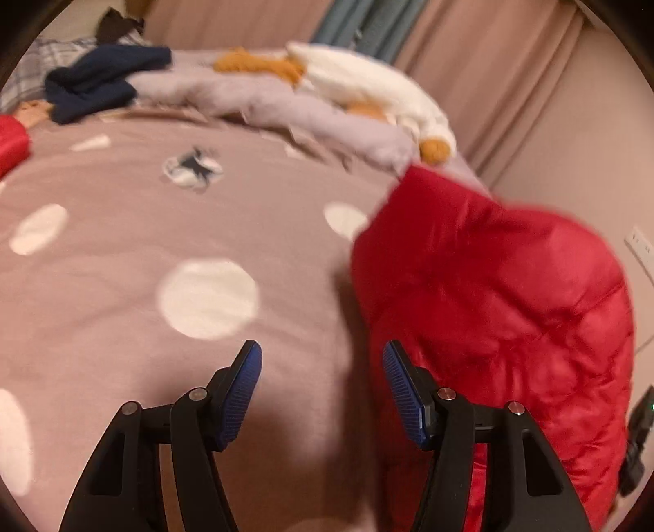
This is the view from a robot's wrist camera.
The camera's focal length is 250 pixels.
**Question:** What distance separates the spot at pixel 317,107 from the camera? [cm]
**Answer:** Somewhere near 35.5 cm.

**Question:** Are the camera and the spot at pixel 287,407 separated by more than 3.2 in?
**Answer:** Yes

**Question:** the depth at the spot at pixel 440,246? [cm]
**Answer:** It's about 12.8 cm away.

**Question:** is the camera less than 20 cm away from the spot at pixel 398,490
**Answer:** Yes

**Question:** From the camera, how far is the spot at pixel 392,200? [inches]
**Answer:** The camera is 6.2 in from the spot at pixel 392,200.

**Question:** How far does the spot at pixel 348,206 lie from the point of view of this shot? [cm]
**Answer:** Somewhere near 31.0 cm.

